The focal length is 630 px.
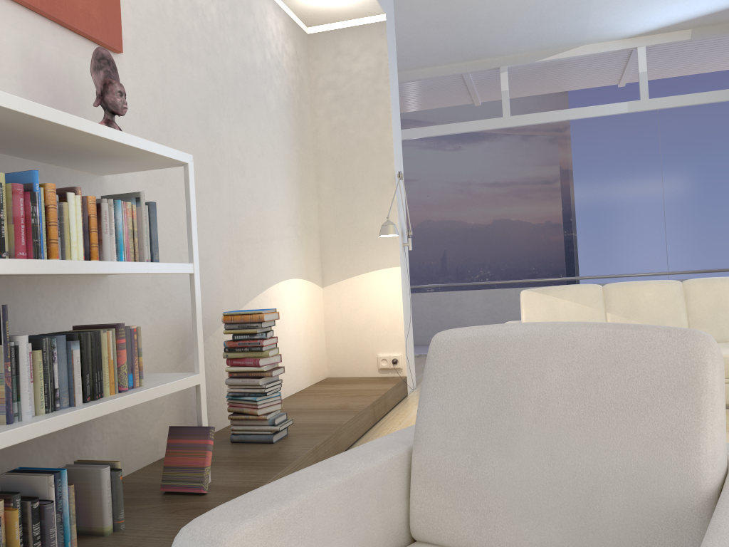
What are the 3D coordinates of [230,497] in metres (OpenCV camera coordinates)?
(-0.52, 0.88, 2.47)

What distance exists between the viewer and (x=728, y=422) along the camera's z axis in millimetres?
3816

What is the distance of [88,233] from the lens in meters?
2.15

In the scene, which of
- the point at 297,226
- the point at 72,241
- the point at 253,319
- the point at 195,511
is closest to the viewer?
the point at 72,241

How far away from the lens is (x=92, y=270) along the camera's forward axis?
6.73ft

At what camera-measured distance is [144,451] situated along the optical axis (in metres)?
2.99

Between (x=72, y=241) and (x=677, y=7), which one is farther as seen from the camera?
(x=677, y=7)

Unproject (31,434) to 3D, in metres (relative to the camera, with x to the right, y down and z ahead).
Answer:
(-0.94, 0.45, 1.77)

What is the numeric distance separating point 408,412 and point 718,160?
15.9ft

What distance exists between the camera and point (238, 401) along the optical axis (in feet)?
11.1

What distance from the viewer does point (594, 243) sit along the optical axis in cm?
736

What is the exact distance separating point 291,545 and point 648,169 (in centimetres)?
712

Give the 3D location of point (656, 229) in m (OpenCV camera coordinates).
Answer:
(3.32, -0.50, 7.17)

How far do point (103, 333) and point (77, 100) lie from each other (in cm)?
113

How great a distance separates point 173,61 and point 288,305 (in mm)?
1988

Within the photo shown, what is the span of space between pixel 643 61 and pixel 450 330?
686 centimetres

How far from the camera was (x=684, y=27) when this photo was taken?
6977 millimetres

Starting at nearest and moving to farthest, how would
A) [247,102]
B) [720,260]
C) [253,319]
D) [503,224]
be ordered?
[253,319] → [247,102] → [720,260] → [503,224]

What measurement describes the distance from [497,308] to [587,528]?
7.67 meters

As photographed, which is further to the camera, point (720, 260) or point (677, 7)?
point (720, 260)

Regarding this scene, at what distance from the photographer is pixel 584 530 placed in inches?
47.3

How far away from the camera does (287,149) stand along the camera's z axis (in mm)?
4945

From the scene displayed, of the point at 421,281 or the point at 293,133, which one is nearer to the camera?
the point at 293,133
